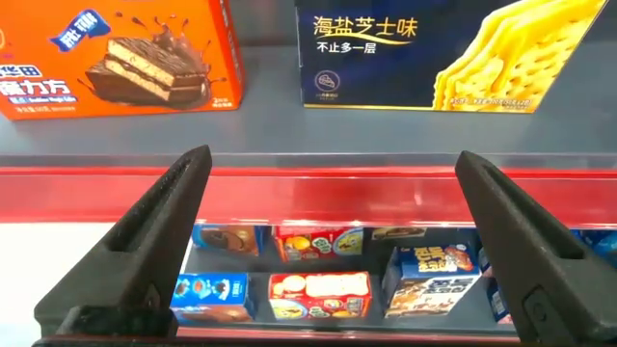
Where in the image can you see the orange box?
(115, 58)

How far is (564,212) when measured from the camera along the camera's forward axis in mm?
192

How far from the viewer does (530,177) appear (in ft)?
0.620
